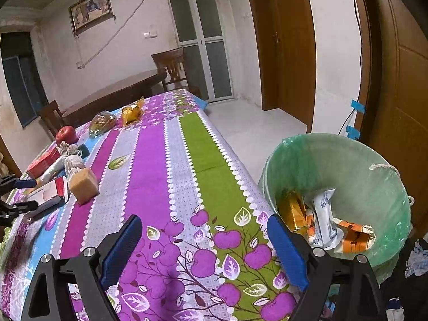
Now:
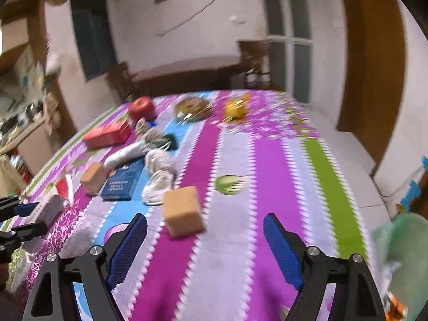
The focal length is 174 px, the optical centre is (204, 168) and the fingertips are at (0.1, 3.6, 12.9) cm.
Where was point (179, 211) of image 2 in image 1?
[77, 181]
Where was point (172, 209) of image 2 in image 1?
[74, 182]
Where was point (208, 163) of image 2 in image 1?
[106, 156]
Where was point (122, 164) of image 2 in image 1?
[53, 176]
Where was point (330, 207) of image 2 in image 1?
[190, 152]
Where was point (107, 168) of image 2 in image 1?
[43, 181]
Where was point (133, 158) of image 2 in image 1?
[60, 169]
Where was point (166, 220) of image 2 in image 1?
[71, 189]
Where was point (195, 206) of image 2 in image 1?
[87, 176]
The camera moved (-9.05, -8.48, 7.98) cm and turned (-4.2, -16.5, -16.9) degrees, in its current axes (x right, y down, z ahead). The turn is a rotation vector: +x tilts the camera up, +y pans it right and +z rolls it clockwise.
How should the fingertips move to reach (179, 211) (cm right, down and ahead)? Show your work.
Match in image 1: (77, 181)
Lens distortion: too large to triangulate
Estimated depth ≈ 16.6 cm
Right of the camera = (x − centre x) × depth ÷ focal length = (179 − 204) × 16.6 ÷ 174 = -2.4 cm
Down from the camera = (y − centre y) × depth ÷ focal length = (211 − 168) × 16.6 ÷ 174 = 4.1 cm
Offset = (right, down, depth) − fingertips = (-2.4, 4.1, 16.6) − (0.1, 3.6, 12.9) = (-2.5, 0.5, 3.7) cm
Is that point where the fingertips would close? no
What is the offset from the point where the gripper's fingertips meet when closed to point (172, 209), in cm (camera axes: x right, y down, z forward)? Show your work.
Match in image 1: (74, 182)
Lens distortion: too large to triangulate
Estimated depth ≈ 16.9 cm
Right of the camera = (x − centre x) × depth ÷ focal length = (172 − 204) × 16.9 ÷ 174 = -3.1 cm
Down from the camera = (y − centre y) × depth ÷ focal length = (209 − 168) × 16.9 ÷ 174 = 4.0 cm
Offset = (right, down, depth) − fingertips = (-3.1, 4.0, 16.9) − (0.1, 3.6, 12.9) = (-3.2, 0.4, 4.0) cm
Is that point where the fingertips would close? no
